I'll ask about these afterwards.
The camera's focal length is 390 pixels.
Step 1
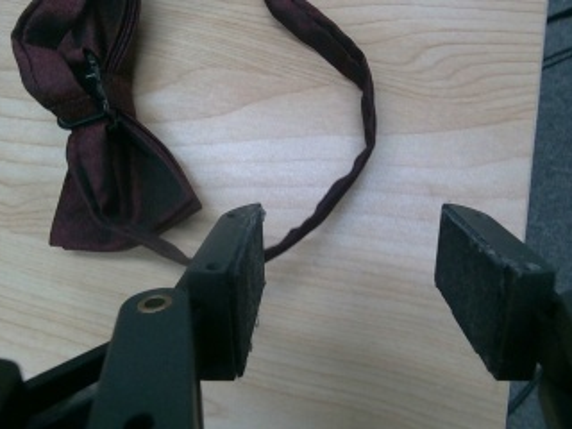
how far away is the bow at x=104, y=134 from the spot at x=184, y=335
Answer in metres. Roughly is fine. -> 0.10
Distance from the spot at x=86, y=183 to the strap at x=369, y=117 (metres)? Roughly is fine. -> 0.11
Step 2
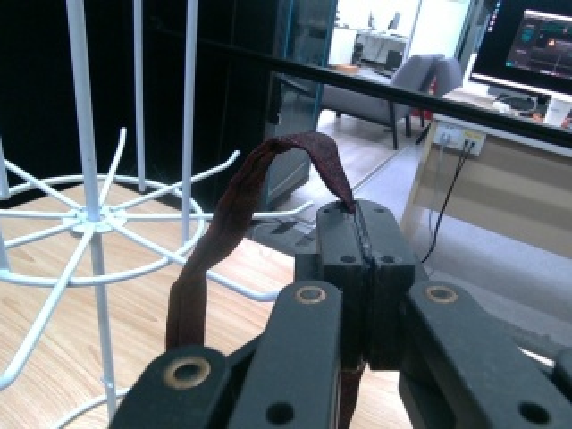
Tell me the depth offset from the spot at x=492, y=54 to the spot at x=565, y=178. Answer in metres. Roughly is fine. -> -0.30
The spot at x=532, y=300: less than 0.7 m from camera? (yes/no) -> No.
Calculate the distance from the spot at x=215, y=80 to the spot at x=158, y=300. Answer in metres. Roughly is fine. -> 1.15
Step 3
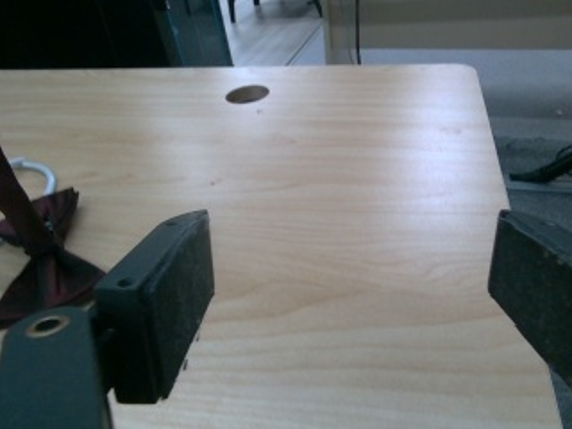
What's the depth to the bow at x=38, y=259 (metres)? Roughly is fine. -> 0.25
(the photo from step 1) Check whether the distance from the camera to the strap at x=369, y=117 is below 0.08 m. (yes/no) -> No.
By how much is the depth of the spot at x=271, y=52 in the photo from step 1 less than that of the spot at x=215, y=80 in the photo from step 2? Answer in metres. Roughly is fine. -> 1.25
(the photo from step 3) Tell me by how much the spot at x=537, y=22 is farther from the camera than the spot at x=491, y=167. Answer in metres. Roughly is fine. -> 0.96
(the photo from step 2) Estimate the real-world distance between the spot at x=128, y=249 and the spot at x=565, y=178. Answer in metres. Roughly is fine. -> 1.34
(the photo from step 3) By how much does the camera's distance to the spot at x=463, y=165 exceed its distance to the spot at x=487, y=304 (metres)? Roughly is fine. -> 0.09
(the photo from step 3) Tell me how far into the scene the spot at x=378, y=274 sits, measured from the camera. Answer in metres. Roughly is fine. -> 0.22
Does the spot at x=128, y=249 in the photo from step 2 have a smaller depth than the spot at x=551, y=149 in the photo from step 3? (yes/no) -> Yes.
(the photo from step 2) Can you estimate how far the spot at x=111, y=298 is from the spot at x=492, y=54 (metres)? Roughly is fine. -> 1.66
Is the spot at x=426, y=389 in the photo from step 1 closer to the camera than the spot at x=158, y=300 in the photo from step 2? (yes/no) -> Yes.
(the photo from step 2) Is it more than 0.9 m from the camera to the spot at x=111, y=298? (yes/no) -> No.
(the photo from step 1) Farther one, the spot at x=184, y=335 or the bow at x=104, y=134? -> bow at x=104, y=134
